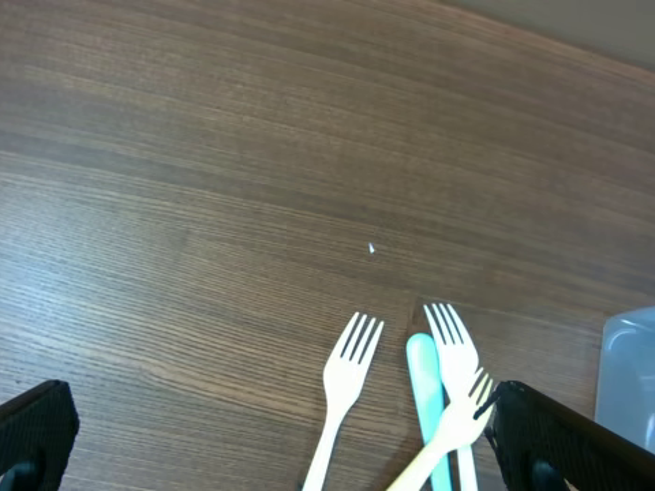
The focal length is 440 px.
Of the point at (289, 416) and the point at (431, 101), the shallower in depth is the point at (289, 416).
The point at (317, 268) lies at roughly 311mm from the camera.
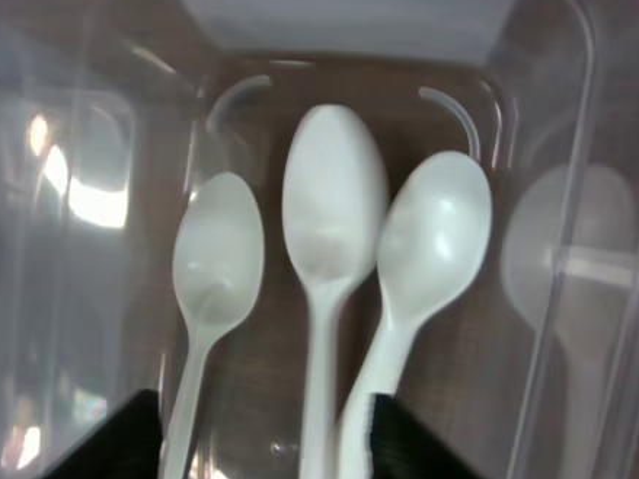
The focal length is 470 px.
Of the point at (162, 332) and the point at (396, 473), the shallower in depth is the point at (396, 473).
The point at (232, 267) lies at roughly 181mm from the camera.
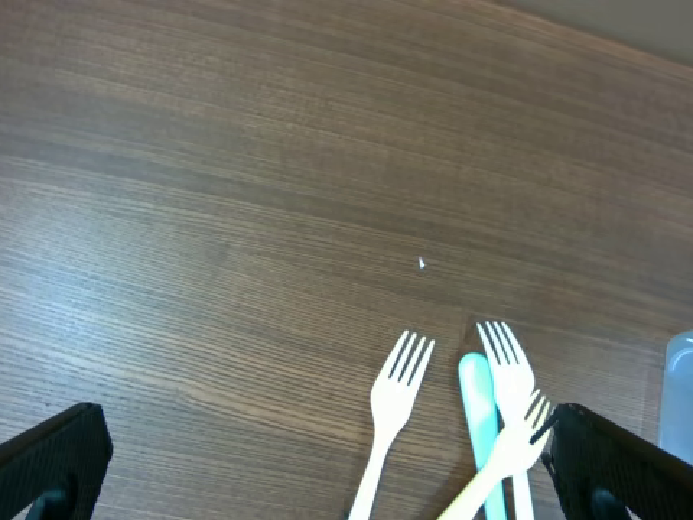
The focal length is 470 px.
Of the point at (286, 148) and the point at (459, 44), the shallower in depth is the point at (286, 148).
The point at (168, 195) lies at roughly 308mm from the camera.
